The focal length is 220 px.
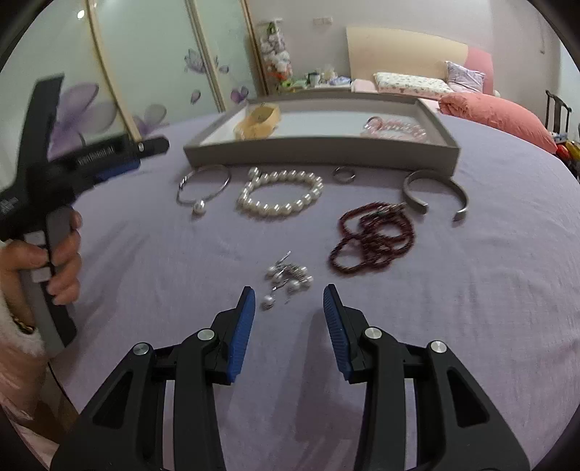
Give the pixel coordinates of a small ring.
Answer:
(343, 174)

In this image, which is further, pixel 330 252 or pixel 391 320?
pixel 330 252

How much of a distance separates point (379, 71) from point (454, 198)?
2.052 m

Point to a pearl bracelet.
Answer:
(281, 198)

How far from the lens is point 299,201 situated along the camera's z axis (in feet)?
0.607

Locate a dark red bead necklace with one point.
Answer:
(373, 239)

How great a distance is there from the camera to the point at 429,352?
0.198 feet

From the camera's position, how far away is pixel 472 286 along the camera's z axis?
0.111 m

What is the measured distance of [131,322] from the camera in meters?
0.135

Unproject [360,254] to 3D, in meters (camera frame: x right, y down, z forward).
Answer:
(0.048, 0.013, 0.146)

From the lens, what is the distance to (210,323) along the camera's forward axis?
130 mm

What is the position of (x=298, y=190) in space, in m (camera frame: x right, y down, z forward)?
(0.008, -0.041, 0.203)

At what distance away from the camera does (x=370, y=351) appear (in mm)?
68

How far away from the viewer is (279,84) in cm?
175.5

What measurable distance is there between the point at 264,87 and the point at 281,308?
2.402 meters

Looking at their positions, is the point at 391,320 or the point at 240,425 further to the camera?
the point at 391,320

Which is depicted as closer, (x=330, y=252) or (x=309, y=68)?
(x=330, y=252)

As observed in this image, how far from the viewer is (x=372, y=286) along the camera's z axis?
12.9cm

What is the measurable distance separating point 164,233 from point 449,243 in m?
0.251

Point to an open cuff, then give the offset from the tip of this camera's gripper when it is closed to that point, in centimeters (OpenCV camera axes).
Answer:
(435,194), offset (13.3, -7.4, 4.3)

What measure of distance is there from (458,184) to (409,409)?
19.4cm
